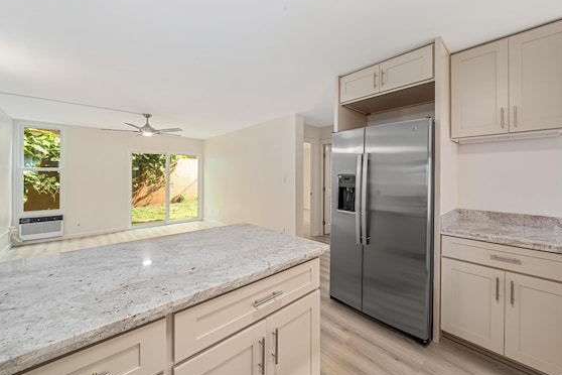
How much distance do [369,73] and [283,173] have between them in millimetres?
2575

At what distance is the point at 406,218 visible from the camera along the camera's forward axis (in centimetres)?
196

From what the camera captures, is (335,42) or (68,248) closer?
(335,42)

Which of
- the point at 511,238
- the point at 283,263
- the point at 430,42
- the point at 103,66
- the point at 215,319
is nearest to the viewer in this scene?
the point at 215,319

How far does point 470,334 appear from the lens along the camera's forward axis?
5.89 ft

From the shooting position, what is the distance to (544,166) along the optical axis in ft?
6.19

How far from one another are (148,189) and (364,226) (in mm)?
6262

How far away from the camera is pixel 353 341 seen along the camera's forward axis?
2.00 meters

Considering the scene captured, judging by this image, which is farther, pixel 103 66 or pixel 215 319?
pixel 103 66

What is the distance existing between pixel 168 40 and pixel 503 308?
132 inches

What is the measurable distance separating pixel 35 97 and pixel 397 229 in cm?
515

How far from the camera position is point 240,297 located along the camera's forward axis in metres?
1.02

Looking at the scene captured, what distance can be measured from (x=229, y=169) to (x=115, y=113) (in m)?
2.66

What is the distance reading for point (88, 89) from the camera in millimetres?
3285

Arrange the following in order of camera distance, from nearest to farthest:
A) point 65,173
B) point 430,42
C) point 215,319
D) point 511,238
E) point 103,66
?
point 215,319 < point 511,238 < point 430,42 < point 103,66 < point 65,173

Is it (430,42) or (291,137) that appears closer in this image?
(430,42)

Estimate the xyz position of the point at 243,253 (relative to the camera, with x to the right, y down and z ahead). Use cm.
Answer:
(-20, 35, 128)

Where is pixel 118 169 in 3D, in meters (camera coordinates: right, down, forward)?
(-4.06, -0.45, 6.17)

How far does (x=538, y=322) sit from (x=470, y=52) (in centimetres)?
210

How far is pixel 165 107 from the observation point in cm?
411

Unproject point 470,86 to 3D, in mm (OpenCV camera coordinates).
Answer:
(1639, -871, 1978)

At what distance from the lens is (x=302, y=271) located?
1.29 metres

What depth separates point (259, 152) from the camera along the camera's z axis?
17.4ft
